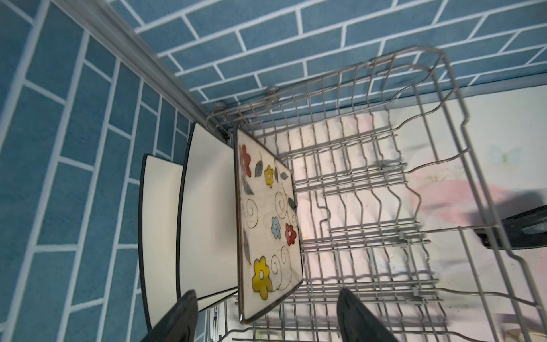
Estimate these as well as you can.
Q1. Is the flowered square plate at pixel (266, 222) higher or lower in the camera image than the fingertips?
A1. higher

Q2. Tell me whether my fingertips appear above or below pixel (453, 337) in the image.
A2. above

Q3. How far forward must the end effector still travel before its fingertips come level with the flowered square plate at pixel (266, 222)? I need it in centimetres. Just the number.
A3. 16.3

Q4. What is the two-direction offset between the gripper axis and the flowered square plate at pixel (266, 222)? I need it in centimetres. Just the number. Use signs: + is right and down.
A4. [-0.2, 8.6]

